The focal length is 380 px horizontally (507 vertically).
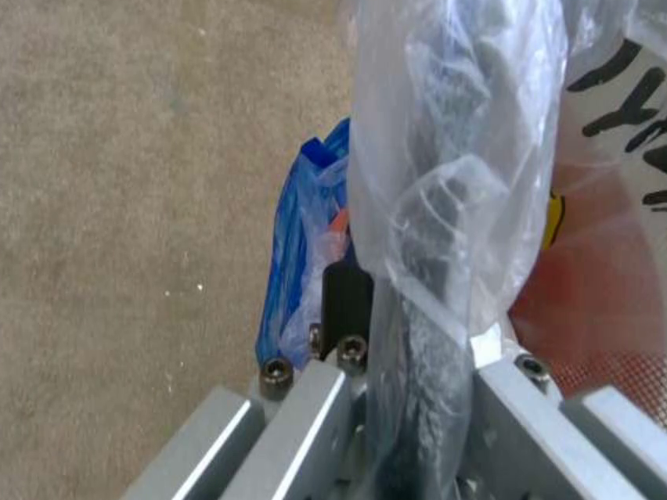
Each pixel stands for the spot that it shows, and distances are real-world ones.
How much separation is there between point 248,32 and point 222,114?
145 mm

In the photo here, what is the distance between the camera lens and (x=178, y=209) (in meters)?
0.512

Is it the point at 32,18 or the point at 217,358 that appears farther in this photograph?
the point at 32,18

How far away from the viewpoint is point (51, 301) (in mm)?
423

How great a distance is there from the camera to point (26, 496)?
1.153 ft

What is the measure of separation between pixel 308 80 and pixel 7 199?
436 mm

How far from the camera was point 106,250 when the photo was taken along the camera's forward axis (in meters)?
0.465

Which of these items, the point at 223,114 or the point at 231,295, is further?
the point at 223,114

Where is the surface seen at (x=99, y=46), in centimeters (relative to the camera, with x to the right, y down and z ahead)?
(-33.7, -22.1, 55.5)

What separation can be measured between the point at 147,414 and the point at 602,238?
0.431m

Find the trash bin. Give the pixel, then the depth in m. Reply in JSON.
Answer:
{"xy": [614, 287], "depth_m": 0.234}

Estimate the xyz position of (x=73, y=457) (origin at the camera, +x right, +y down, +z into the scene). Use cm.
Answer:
(-25.3, 15.2, 37.2)

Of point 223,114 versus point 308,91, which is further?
point 308,91

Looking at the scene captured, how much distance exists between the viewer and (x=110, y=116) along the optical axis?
52.5cm

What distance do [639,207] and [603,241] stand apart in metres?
0.027

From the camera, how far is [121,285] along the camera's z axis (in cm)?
45.6

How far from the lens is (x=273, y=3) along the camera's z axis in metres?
0.696

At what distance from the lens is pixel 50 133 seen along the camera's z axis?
49.1 centimetres
